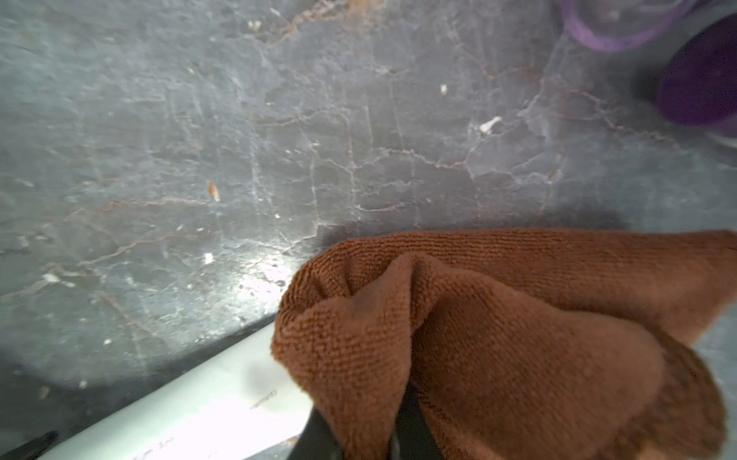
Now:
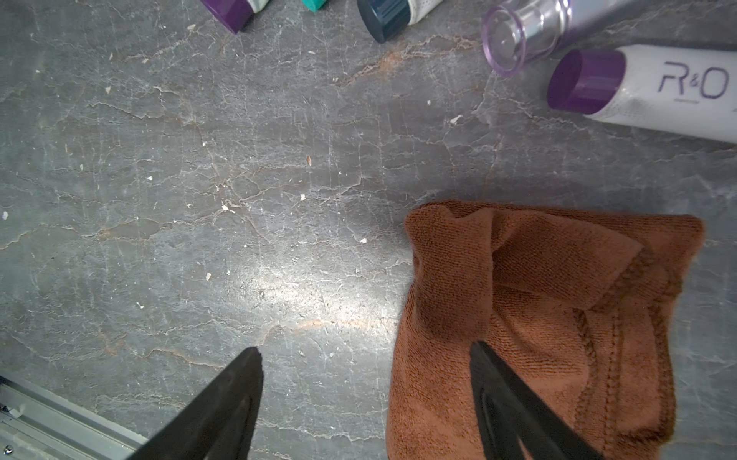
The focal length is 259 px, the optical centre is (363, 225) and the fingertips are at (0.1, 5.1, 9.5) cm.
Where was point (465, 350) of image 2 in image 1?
out of view
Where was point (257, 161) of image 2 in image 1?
[103, 191]
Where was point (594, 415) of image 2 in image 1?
out of view
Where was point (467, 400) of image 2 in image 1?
out of view
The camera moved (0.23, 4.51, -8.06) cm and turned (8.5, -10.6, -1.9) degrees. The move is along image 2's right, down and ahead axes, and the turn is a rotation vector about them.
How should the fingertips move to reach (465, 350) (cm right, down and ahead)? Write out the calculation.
In image 1: out of view, so can't triangulate
Estimated depth: about 13.0 cm
Right of the camera: about 5.2 cm
Down from the camera: about 5.9 cm
Offset = (right, down, depth) - fingertips = (5.2, 5.9, 13.0) - (0.1, 5.1, 9.5) = (5.1, 0.8, 3.5) cm
If I closed now, would that point be between the fingertips? no
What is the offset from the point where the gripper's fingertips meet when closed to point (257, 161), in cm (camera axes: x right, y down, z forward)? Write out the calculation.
In image 1: (103, 191)
Lens distortion: small
Corrected for the turn = (103, 191) rotated by (-8.5, 10.6, 1.9) degrees = (187, 225)
Shift in x = 187 - 257 = -70 px
Pixels from centre = 187 - 363 = -176 px
Depth = (focal length * move right - pixels from centre * move ahead) / shift = (259 * 0.23 - (-176) * (-8.06)) / (-70) = (59.57 - 1418.56) / (-70) = -1358.99 / (-70) = 19.4 cm
Right of the camera: about -7.9 cm
Down from the camera: about -4.5 cm
Offset = (right, down, depth) - fingertips = (-7.9, -4.5, 19.4) - (0.1, 5.1, 9.5) = (-8.0, -9.6, 9.9) cm
If I closed now, would that point be between the fingertips? no
